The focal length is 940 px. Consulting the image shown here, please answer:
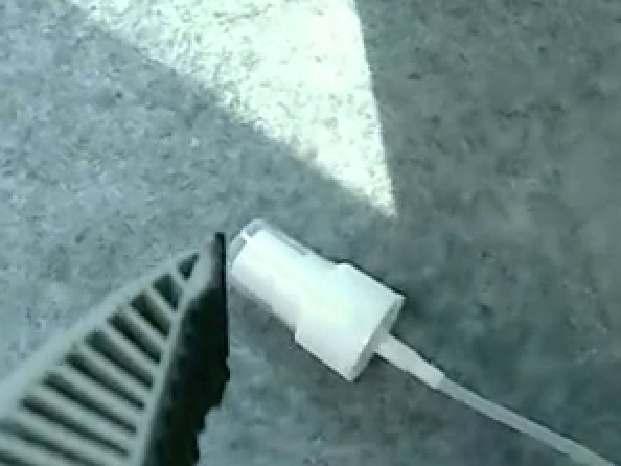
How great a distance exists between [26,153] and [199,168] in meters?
0.041

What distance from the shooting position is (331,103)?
225 mm

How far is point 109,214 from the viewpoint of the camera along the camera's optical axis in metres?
0.220

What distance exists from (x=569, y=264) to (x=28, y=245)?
0.124 metres

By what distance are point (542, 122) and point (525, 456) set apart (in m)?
0.076

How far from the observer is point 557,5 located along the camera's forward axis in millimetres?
230

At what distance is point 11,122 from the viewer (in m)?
0.226

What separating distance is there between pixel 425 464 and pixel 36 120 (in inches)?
4.70

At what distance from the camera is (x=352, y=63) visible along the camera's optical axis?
0.746 feet

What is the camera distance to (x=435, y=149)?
0.222 metres

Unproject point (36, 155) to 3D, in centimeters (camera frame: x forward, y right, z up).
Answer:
(22.3, -6.5, 1.8)

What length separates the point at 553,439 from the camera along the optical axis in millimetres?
208

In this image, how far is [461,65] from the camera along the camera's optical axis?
0.227m

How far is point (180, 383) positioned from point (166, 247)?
0.114 meters

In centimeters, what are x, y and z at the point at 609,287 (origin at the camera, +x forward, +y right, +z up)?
(21.5, 6.8, -1.2)

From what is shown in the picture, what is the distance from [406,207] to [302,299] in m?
0.036

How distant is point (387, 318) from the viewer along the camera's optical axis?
201 mm

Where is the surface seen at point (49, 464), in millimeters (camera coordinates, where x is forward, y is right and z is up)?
(91, -24, -21)
